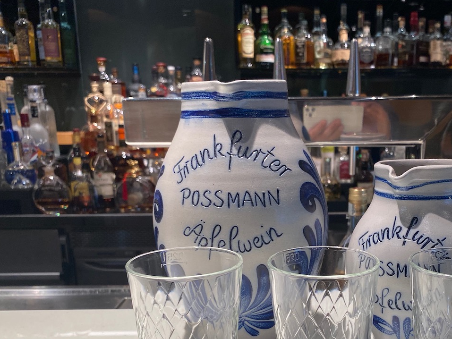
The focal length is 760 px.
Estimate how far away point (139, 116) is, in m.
0.880
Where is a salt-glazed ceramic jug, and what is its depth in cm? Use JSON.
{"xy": [240, 190], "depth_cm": 75.2}
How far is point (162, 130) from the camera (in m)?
0.882
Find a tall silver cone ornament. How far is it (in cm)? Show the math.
Pixel: (353, 71)
Edges: (352, 96), (356, 38)
Size in the image = √((356 − 352)² + (96 − 38)²) = 58 px
Real size ≈ 7.7 cm
Distance = focal length × real size ÷ size in the image = 760 × 7.7 ÷ 58 = 100.9 cm
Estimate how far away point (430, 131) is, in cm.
88.9
